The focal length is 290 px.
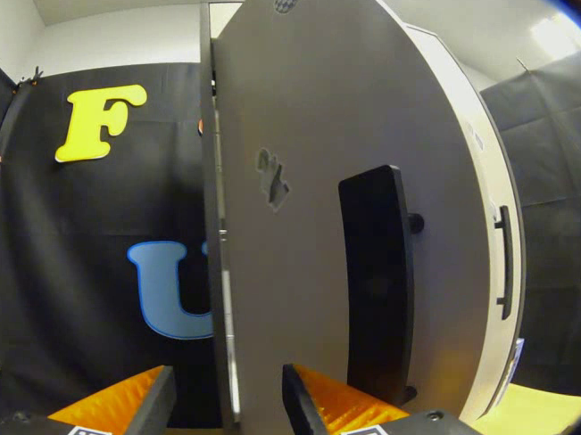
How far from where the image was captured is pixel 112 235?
0.676 metres

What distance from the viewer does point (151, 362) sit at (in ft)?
2.138

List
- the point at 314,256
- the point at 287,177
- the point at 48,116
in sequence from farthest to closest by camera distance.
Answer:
the point at 48,116 → the point at 287,177 → the point at 314,256

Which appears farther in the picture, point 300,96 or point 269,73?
point 269,73

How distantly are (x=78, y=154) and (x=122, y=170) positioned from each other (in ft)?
0.525

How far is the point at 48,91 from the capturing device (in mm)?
644

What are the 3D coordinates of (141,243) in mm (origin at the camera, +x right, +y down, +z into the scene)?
(-408, 81, 707)

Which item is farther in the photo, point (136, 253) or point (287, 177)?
point (136, 253)

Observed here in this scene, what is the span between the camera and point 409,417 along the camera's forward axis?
69 millimetres

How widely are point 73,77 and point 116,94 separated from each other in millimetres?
228

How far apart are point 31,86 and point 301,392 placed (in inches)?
48.85

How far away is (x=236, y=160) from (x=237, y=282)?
0.148 metres

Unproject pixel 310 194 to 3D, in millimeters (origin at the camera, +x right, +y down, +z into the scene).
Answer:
(14, -18, 204)

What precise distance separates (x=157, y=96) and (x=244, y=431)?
1.021m

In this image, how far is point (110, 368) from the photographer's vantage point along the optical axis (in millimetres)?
593

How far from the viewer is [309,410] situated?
0.085 m

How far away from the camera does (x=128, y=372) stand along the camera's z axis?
2.022ft

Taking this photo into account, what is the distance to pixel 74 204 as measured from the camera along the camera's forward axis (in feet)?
2.097

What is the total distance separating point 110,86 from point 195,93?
0.305 meters

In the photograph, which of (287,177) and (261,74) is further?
(261,74)

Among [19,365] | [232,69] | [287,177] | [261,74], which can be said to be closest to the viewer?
[287,177]

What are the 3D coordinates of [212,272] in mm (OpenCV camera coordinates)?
(-85, 69, 303)

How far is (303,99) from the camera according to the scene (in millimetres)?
205
